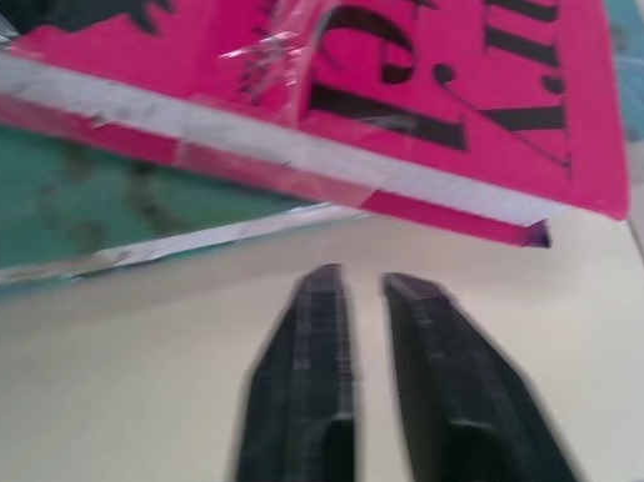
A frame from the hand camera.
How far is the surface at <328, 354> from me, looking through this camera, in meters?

0.068 m

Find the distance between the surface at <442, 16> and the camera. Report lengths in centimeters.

12.4 cm

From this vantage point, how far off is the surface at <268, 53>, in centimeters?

10.5 cm

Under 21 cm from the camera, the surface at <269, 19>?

yes

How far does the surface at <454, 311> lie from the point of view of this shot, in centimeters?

8.1 cm

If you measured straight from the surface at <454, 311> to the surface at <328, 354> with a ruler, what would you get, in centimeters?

2.4 cm

